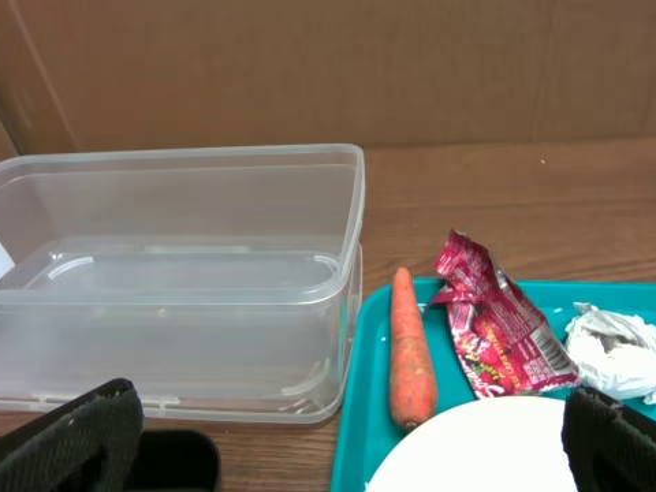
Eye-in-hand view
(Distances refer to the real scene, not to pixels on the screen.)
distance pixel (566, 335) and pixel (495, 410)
84 mm
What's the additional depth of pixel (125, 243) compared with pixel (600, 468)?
362 mm
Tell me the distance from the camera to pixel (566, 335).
283 mm
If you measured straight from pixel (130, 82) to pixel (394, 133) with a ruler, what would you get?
360 mm
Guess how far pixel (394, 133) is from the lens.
603 mm
